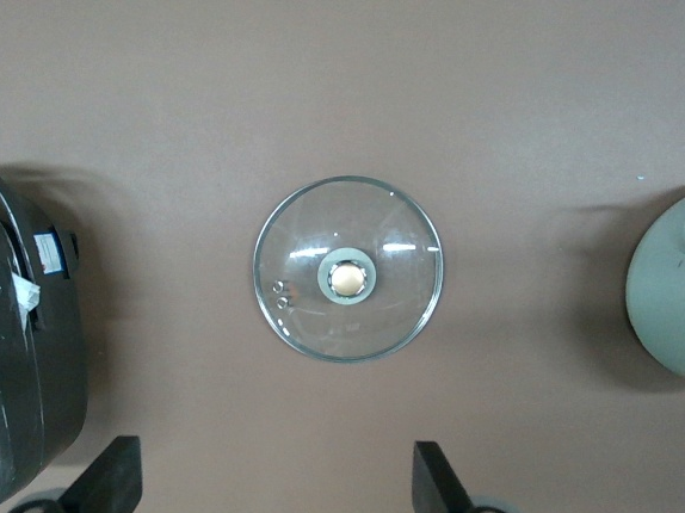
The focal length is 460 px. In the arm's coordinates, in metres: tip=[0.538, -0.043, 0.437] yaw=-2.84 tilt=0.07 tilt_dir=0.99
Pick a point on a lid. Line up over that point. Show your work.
Lid: at (349, 263)
Spot straight below the gripper: (316, 295)
Error right in the image ≈ 0.040 m
Error up in the image ≈ 0.045 m
Image right, in the arm's axes = (cos(yaw), sin(yaw)) = (cos(-2.84), sin(-2.84)) = (-0.955, -0.297)
Image up, in the arm's axes = (-sin(yaw), cos(yaw)) = (0.297, -0.955)
Move = error right × image right + error up × image up = 0.040 × (-0.955, -0.297) + 0.045 × (0.297, -0.955) = (-0.025, -0.055) m
Goal = tip + move = (0.538, -0.043) + (-0.025, -0.055) = (0.513, -0.098) m
Distance to move = √((-0.025)² + (-0.055)²) = 0.060 m
Lined up to begin with (within 0.02 m)? 0.060 ≥ 0.02, so no
